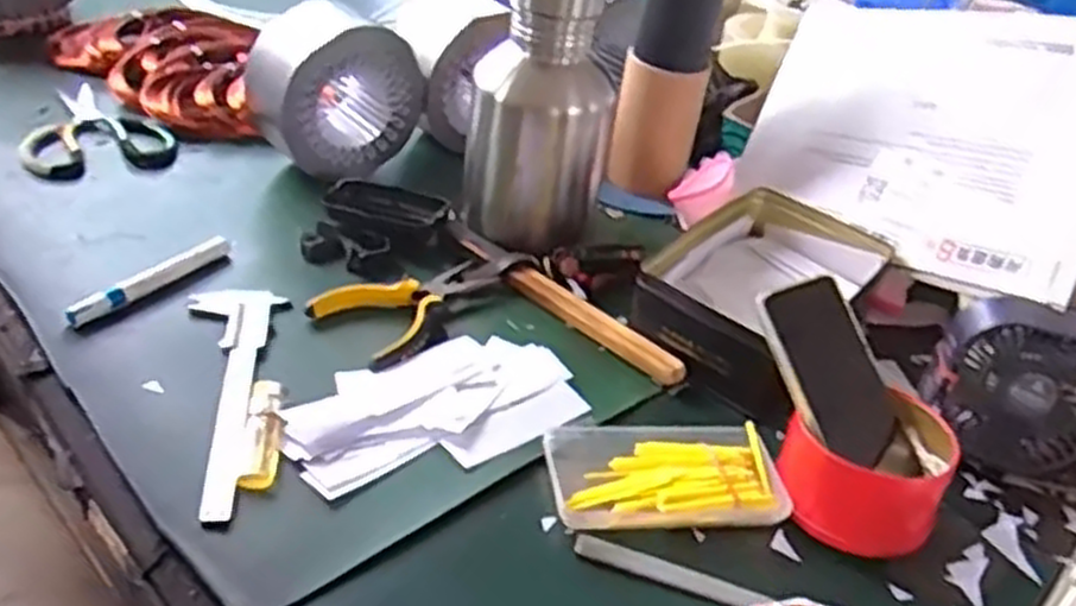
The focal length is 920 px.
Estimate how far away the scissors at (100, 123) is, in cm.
90.1
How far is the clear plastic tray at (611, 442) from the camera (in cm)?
60.8
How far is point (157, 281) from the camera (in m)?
0.70
